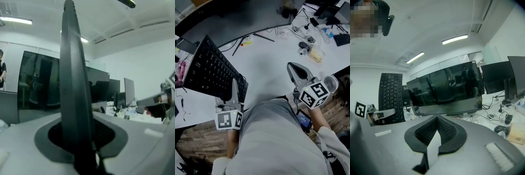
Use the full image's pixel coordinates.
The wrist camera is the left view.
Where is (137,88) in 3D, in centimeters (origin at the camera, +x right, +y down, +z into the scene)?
(166.4, 8.6, 210.6)

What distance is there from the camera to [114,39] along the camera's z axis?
2697mm

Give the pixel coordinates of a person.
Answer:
(0, 68)

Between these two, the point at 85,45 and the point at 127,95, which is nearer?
the point at 127,95

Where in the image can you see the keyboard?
[72,74]

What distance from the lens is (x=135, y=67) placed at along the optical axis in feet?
7.066

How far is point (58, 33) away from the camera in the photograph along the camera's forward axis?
2.389 m

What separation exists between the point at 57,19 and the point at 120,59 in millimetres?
3016

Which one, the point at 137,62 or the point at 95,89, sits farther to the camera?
the point at 137,62

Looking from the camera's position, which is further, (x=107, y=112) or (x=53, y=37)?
(x=53, y=37)

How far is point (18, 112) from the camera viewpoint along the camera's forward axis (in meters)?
0.213

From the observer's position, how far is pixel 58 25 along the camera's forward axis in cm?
206.5

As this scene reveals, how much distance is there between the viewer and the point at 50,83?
0.970ft

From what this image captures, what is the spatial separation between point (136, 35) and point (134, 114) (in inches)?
116.98

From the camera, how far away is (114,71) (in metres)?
2.749

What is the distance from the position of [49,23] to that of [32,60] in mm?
3311

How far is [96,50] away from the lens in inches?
140.44

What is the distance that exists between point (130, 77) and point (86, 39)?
7.303ft

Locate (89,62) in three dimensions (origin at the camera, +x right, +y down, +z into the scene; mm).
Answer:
(121, -1361, 3652)
